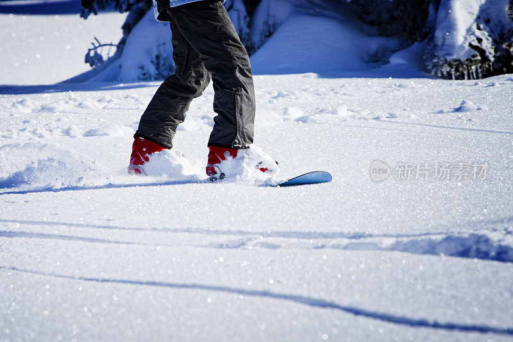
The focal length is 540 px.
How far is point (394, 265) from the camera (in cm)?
176.7
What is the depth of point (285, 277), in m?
1.739
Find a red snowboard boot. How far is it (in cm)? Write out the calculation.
Pixel: (240, 161)
Opposite edges: (207, 161), (277, 162)
Size in the image = √((277 − 207)² + (162 − 161)²) = 70 px
Physical size ≈ 35.4 cm
Distance from the camera = focal length × physical size ÷ size in the image = 540 × 35.4 ÷ 70 = 273.1 cm
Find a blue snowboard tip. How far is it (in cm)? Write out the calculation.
Pixel: (308, 179)
Opposite edges: (276, 185), (331, 175)
Size in the image = √((331 − 276)² + (185 − 175)²) = 56 px
Physical size ≈ 26.7 cm
Distance from the camera = focal length × physical size ÷ size in the image = 540 × 26.7 ÷ 56 = 257.5 cm
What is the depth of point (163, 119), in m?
2.896
